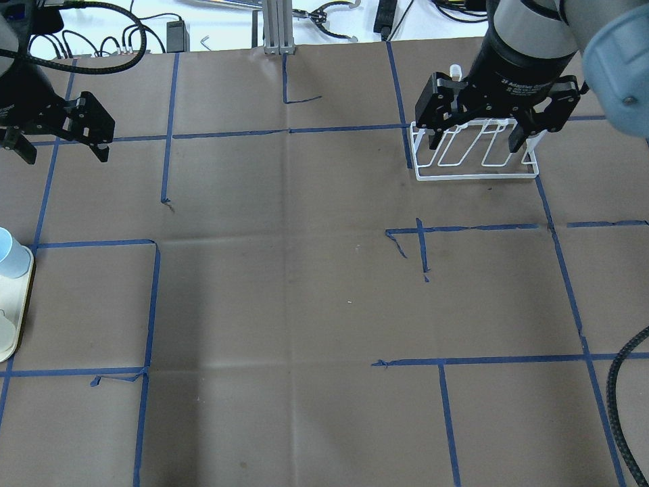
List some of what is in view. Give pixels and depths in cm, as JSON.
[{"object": "white wire cup rack", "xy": [475, 150], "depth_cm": 93.7}, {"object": "aluminium frame post", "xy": [278, 38], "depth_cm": 102.9}]
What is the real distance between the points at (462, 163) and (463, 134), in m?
0.070
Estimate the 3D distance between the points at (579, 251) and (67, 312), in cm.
91.8
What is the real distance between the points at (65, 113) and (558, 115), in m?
0.507
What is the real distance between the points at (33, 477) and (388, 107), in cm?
93.1
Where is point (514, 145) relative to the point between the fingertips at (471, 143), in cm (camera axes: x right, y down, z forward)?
4.3, 0.6, -1.5
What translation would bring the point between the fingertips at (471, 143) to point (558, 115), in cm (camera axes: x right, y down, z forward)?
5.7, -1.2, -7.7
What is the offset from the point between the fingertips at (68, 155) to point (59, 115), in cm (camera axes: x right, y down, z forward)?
3.1, -2.5, -9.2
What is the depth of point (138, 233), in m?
0.906
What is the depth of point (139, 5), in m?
1.283
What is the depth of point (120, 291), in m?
0.862
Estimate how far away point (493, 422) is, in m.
0.736
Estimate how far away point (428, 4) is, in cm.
122.0
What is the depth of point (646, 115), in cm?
26.0
